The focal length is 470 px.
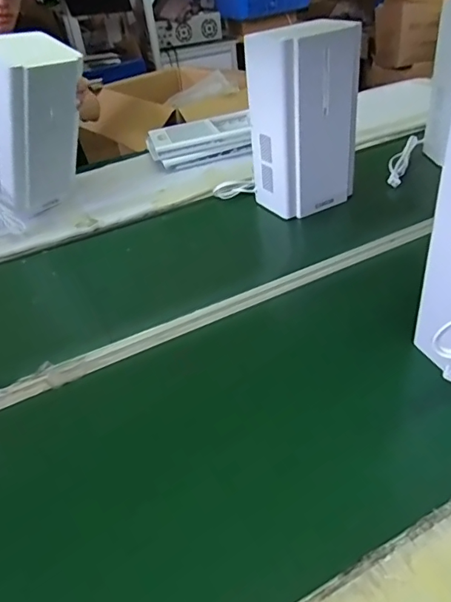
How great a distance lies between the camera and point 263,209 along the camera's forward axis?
110.7 cm

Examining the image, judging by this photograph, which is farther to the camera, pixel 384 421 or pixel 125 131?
pixel 125 131

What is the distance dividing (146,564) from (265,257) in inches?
27.64

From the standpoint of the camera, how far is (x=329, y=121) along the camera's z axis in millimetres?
965

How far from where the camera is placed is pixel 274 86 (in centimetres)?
91.0

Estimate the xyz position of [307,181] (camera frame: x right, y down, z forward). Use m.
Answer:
(0.175, -0.256, 1.013)

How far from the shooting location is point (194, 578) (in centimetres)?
72.3

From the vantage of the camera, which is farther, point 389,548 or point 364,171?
point 364,171

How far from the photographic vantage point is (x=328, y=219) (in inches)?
42.53

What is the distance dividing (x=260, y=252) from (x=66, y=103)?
552 millimetres

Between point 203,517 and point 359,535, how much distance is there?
0.240 m

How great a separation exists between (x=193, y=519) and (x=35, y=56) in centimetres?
92.1

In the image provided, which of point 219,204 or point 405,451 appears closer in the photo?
point 405,451

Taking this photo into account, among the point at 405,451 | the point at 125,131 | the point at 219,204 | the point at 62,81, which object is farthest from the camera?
the point at 125,131

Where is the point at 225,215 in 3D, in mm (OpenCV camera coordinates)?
(-1, -209, 1163)

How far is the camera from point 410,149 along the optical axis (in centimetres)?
121.5

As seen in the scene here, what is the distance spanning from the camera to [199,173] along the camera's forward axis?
129.9 centimetres

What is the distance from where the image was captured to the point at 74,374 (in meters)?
0.691

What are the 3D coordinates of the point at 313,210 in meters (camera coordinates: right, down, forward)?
(0.194, -0.201, 1.052)

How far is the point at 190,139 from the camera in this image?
4.396 ft

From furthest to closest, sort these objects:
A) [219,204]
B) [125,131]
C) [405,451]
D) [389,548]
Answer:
[125,131] > [219,204] > [405,451] > [389,548]

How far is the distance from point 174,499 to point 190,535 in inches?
2.37

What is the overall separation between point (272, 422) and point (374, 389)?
178 millimetres
